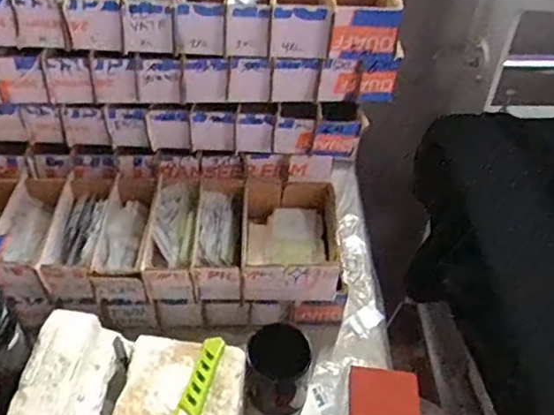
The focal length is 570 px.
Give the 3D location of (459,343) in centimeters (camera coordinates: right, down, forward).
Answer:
(41.1, 30.6, 130.3)

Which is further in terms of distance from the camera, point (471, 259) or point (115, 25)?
point (471, 259)

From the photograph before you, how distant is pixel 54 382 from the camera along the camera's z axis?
621mm

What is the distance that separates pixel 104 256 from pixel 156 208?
97 mm

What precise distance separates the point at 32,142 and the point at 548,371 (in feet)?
3.465

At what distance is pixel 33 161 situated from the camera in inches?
33.87

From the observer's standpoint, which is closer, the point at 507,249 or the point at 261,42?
the point at 261,42

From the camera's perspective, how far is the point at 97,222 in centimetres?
77.4

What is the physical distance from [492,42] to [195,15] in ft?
1.788

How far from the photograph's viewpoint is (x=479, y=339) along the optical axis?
126.6 cm

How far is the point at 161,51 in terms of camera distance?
74.7 cm

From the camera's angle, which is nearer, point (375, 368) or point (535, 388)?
point (375, 368)

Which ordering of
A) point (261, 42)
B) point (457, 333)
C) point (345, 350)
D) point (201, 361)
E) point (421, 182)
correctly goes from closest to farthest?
1. point (201, 361)
2. point (261, 42)
3. point (345, 350)
4. point (421, 182)
5. point (457, 333)

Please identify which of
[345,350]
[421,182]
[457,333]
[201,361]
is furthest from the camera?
[457,333]

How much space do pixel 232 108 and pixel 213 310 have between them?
0.950 ft

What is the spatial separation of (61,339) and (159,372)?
117 mm

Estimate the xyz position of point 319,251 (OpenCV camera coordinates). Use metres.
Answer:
(0.057, 0.059, 0.778)

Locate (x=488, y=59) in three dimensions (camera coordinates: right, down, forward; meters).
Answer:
(0.383, -0.269, 1.035)

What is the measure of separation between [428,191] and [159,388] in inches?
27.09

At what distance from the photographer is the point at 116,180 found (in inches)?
32.44

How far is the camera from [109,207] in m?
0.792

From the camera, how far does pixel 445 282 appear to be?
1.232 metres

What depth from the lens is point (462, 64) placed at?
108.1 centimetres
